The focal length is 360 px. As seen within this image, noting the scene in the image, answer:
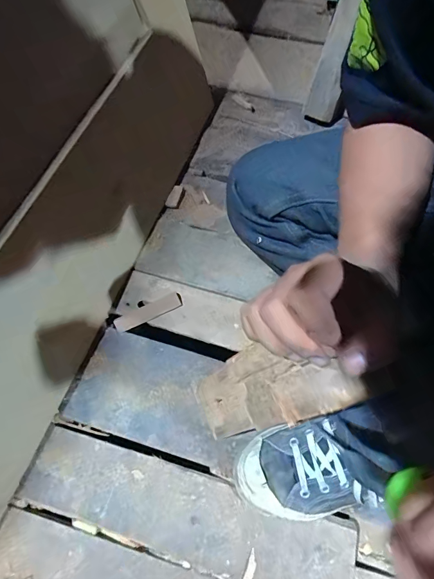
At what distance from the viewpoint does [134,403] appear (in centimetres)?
49.0

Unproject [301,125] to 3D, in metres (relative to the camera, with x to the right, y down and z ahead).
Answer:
(0.159, -0.311, 0.659)

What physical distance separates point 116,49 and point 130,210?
0.199 meters

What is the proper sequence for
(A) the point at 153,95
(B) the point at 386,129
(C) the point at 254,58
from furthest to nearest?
(C) the point at 254,58 → (A) the point at 153,95 → (B) the point at 386,129

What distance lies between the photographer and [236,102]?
0.686 metres

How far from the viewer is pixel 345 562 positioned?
1.429ft

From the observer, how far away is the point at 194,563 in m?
0.430

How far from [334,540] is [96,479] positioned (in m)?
0.288

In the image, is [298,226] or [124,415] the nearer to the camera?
[298,226]

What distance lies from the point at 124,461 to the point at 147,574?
0.115 metres

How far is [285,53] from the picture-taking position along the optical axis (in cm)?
73.1

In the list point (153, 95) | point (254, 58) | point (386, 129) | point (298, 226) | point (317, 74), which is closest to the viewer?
point (386, 129)

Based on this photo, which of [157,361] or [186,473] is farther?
[157,361]

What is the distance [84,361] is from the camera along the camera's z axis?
0.503 metres

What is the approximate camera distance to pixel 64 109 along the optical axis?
0.458 meters

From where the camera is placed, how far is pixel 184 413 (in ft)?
1.600

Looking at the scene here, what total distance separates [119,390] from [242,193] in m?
0.307

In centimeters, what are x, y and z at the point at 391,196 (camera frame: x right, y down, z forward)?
(15.5, -8.3, 31.6)

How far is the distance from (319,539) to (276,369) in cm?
28.2

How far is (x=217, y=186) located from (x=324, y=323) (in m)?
0.452

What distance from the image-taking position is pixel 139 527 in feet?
1.452

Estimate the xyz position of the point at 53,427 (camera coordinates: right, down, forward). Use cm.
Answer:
(-20.8, 17.4, 47.4)

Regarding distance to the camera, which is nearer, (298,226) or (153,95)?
(298,226)
